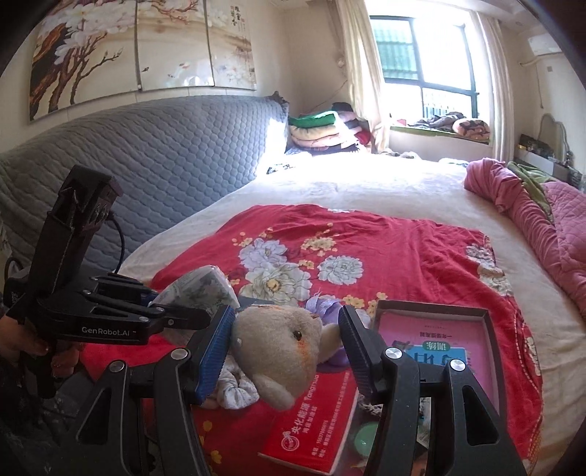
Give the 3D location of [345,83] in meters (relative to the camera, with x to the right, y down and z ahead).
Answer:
(0.685, -2.036, 2.133)

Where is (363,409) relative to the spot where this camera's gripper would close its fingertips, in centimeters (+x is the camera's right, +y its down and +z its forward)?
(8.1, 13.7, 6.4)

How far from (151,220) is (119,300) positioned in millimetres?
766

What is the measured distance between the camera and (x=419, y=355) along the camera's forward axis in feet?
0.92

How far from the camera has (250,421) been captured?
23.8cm

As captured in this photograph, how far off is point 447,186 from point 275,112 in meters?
1.41

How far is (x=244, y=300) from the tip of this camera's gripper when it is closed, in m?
0.26

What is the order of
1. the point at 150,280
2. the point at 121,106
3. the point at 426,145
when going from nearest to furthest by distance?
1. the point at 150,280
2. the point at 121,106
3. the point at 426,145

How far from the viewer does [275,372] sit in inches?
3.51

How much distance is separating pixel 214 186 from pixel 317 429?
43.57 inches

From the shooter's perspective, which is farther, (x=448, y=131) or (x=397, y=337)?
(x=448, y=131)

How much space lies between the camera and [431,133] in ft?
6.98

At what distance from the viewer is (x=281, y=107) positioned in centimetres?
170.8

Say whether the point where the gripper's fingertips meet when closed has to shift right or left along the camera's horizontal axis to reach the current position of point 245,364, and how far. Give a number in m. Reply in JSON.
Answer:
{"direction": "left", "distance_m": 0.021}

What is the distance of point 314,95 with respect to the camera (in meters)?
2.35

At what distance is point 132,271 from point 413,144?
2995 mm

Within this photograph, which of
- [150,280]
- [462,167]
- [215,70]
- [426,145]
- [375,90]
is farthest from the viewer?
[426,145]

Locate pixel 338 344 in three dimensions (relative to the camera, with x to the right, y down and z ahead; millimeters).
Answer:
(26, 48, 107)

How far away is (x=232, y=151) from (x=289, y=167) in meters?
0.41

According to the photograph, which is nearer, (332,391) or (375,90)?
(332,391)

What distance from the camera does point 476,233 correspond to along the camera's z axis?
1.670 feet

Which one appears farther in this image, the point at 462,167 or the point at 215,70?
the point at 462,167

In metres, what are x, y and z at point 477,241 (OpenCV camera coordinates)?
(0.541, -0.028, 0.483)

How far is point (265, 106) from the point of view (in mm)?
1502

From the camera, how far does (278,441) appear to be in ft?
0.50

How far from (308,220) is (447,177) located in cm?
99.1

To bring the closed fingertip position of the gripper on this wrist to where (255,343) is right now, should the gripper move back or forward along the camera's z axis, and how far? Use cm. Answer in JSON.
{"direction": "back", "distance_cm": 3.3}
